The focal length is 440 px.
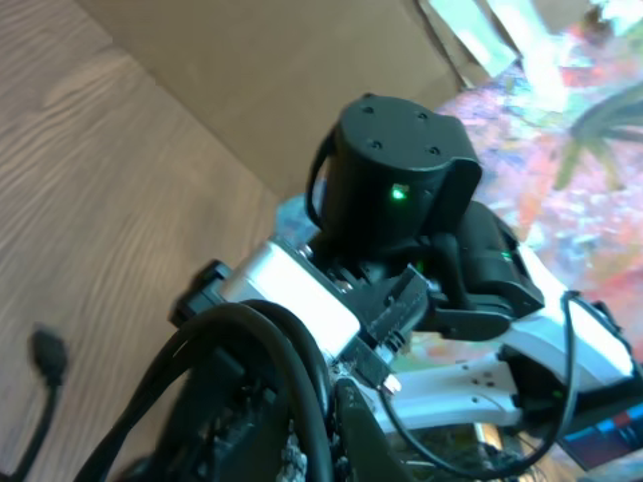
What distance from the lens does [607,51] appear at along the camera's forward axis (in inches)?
29.90

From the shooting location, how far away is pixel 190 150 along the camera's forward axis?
0.774 metres

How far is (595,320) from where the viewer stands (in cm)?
36.8

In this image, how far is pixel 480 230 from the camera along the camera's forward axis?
0.271 m

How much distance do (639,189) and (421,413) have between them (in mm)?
847

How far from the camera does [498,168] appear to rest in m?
0.919

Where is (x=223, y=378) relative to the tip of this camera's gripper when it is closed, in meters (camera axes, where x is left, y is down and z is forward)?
(0.041, 0.022, 0.082)

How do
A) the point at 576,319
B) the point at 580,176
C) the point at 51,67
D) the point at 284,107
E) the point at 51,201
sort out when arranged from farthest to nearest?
the point at 580,176
the point at 284,107
the point at 51,67
the point at 51,201
the point at 576,319

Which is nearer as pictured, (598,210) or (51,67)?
(51,67)

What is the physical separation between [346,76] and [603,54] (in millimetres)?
460

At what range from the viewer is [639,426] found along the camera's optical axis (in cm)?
137.1

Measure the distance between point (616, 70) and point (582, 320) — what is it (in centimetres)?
65.9

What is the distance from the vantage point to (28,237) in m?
0.464

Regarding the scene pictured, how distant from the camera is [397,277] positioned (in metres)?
0.243

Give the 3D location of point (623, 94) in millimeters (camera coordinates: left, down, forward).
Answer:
(-573, -278, 809)

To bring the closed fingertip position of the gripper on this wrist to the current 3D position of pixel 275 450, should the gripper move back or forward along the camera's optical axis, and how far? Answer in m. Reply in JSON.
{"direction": "back", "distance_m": 0.033}

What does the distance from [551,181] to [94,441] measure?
3.099 feet

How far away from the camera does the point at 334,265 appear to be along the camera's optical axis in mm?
242

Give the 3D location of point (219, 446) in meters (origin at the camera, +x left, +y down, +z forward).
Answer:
(0.040, 0.081, 0.171)

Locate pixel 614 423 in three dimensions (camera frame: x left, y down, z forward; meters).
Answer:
(-0.930, 0.581, 1.353)

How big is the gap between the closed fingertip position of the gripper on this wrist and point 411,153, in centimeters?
13.5

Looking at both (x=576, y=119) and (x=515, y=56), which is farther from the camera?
(x=576, y=119)

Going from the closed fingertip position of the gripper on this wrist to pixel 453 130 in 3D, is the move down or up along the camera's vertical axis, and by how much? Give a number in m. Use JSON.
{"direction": "up", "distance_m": 0.089}

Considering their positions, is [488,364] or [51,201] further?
[51,201]

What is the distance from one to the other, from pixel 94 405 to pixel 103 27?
0.615 metres

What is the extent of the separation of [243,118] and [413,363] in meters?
0.940

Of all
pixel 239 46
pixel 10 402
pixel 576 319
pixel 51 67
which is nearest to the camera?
pixel 576 319
